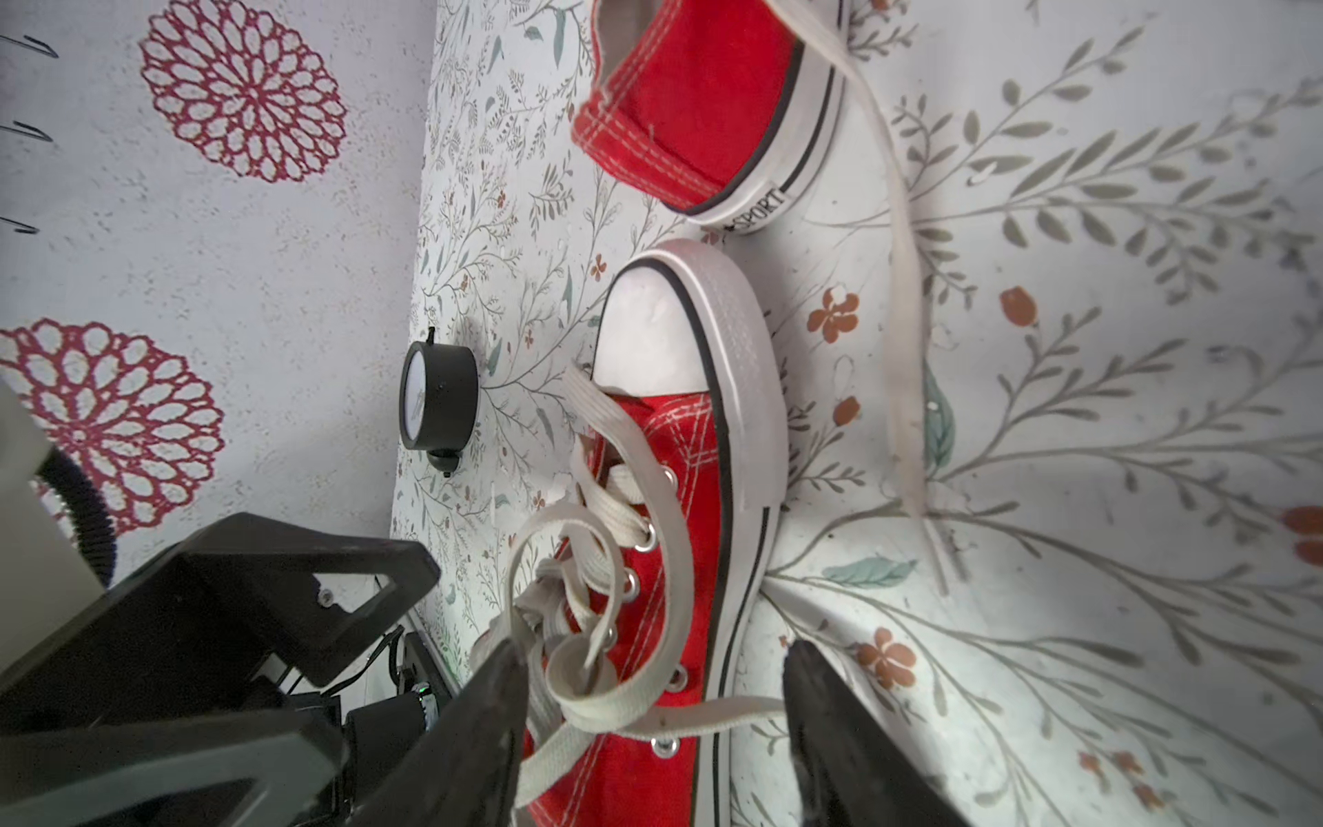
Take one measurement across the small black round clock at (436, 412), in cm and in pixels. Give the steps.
Actual size ~ 10.0 cm
Opposite edges: (432, 465), (443, 344)
Size in the image = sqrt((443 - 432)**2 + (465 - 344)**2) = 121 px
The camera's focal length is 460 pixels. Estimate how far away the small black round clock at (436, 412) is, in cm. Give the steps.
Depth = focal length * actual size / size in the image = 460 * 10.0 / 121 = 38.0 cm
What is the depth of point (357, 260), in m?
0.59
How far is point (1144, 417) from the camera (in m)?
0.10
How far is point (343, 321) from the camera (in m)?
0.59
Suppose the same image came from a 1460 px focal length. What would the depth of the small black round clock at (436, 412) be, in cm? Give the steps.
Depth = focal length * actual size / size in the image = 1460 * 10.0 / 121 = 120.7 cm
